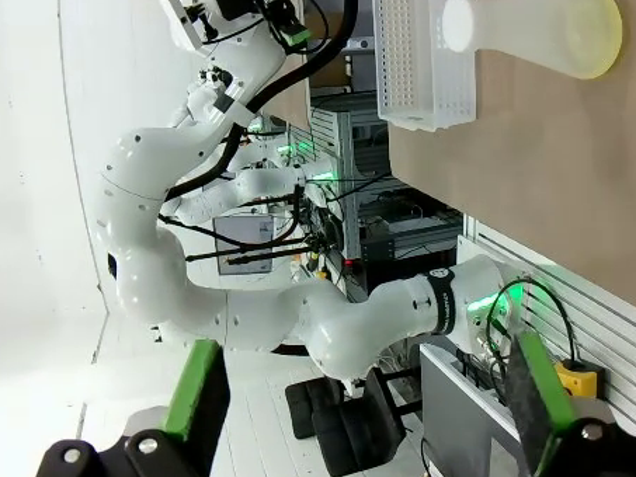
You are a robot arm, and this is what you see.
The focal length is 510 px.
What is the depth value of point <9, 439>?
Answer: 114.9 inches, roughly.
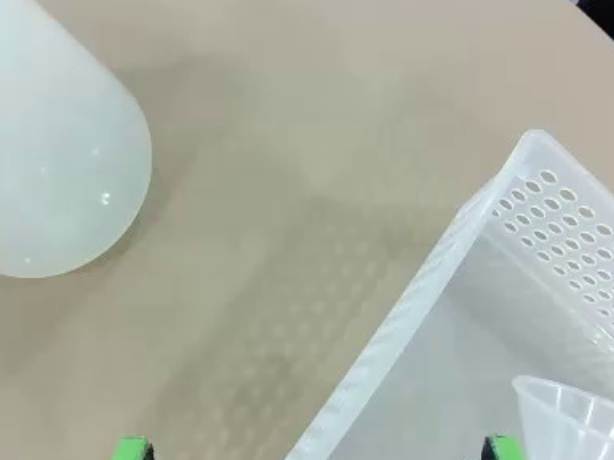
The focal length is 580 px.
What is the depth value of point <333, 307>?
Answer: 10.6 inches, roughly.
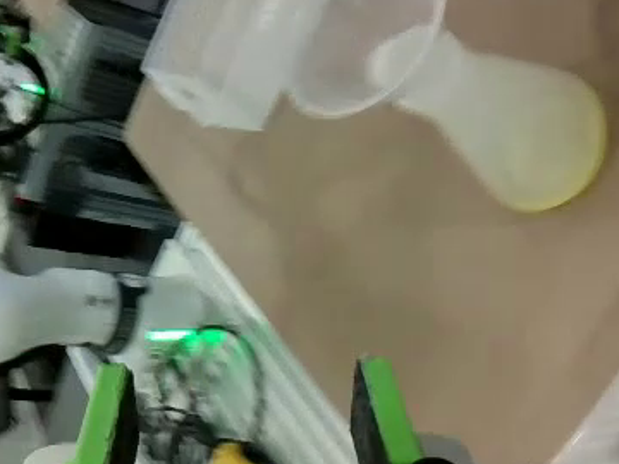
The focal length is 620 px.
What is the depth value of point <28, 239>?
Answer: 95.0 inches, roughly.
